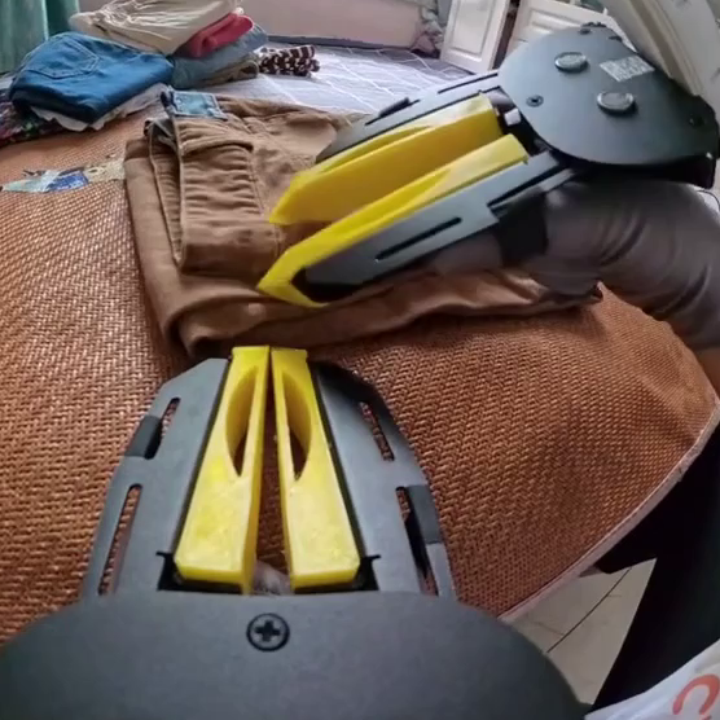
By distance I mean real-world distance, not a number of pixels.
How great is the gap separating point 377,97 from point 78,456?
58.84 inches

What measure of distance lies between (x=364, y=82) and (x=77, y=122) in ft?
4.48

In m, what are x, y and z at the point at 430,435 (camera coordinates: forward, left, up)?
(0.248, -0.049, -0.051)

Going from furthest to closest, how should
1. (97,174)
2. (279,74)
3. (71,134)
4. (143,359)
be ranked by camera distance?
(279,74) → (71,134) → (97,174) → (143,359)

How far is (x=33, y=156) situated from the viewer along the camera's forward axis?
0.40 m

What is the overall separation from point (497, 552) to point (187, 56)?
4.005 feet

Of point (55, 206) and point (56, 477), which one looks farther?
point (55, 206)

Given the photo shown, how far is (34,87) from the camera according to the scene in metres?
0.40

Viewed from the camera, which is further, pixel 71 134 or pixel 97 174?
pixel 71 134

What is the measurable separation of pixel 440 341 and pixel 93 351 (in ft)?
0.88

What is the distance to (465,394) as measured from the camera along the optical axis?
0.28 metres

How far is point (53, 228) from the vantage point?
0.900ft

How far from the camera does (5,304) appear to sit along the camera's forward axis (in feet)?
0.65

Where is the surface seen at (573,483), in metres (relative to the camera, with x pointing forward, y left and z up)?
(0.258, -0.170, -0.094)

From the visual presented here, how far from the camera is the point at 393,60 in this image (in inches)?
93.11

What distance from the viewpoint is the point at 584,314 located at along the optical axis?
421 millimetres

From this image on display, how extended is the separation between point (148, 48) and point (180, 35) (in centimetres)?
10.1

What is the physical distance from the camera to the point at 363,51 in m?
2.36

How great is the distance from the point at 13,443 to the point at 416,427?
26.0cm

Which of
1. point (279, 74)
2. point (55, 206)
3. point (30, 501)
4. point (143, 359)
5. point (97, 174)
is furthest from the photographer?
point (279, 74)

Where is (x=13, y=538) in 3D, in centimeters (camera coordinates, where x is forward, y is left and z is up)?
(12.1, 17.7, -10.0)

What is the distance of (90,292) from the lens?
23.5 cm
